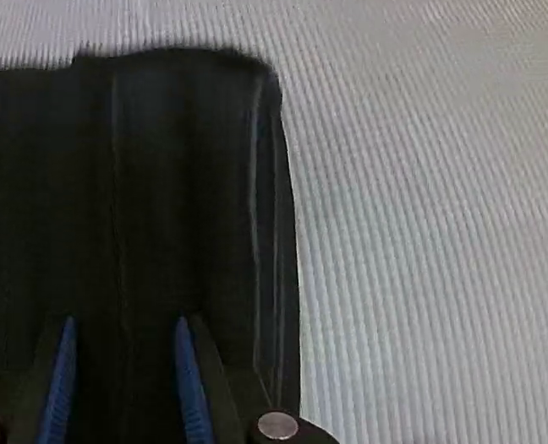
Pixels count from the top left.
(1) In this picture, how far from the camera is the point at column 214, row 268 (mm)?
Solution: 116 mm or so.
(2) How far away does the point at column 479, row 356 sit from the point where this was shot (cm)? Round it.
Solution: About 14 cm.
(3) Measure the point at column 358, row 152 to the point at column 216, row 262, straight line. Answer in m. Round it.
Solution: Looks like 0.08 m.
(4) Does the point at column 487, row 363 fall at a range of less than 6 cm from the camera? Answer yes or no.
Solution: no
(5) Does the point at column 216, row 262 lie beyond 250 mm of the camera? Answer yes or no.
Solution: no
